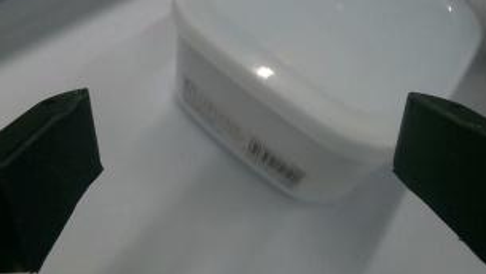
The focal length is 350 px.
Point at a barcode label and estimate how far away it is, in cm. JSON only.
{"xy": [238, 137], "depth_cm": 15.7}
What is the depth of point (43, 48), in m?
0.193
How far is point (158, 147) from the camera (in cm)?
17.0
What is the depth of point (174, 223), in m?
0.150
